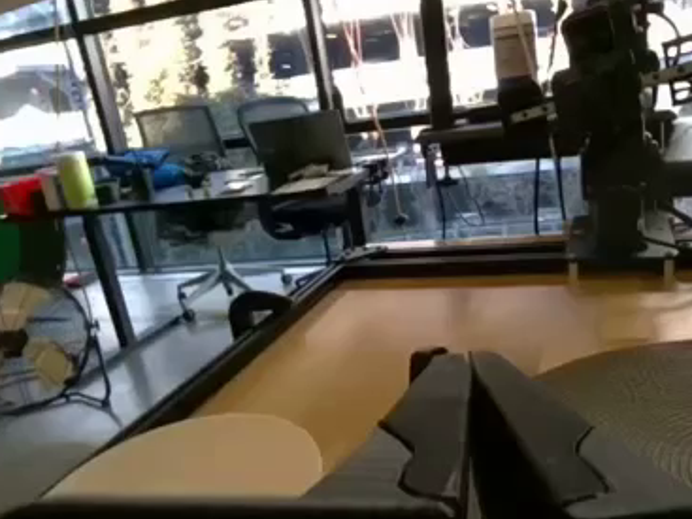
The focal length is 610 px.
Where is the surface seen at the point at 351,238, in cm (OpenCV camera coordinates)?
(2.6, -7.5, 225.3)

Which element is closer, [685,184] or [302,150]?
[685,184]

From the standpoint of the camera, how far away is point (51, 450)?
6.528 ft

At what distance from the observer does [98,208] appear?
219.3cm

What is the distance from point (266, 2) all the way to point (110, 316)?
1725 millimetres

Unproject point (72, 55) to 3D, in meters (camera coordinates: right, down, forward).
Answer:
(-1.506, -1.127, 3.548)

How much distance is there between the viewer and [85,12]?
11.475 feet

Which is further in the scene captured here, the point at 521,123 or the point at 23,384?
the point at 23,384

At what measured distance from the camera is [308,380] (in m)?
0.578

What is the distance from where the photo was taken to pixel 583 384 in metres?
0.474

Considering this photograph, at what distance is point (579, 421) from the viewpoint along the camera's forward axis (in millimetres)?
73

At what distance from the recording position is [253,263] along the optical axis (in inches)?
130.44

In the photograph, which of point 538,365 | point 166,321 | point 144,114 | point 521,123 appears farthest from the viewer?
point 144,114

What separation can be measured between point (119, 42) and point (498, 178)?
2220mm

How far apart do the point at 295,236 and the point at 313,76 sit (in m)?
1.055

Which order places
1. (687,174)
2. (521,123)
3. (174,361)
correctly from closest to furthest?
(687,174) < (521,123) < (174,361)

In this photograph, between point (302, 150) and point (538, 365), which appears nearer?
point (538, 365)

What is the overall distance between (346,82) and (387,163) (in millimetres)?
1081

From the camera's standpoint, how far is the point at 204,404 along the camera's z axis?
1.869 ft

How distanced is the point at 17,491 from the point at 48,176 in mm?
1042

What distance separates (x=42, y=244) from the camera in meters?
2.889

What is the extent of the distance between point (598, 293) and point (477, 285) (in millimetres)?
148

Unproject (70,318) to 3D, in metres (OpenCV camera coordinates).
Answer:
(-1.027, 0.222, 2.383)
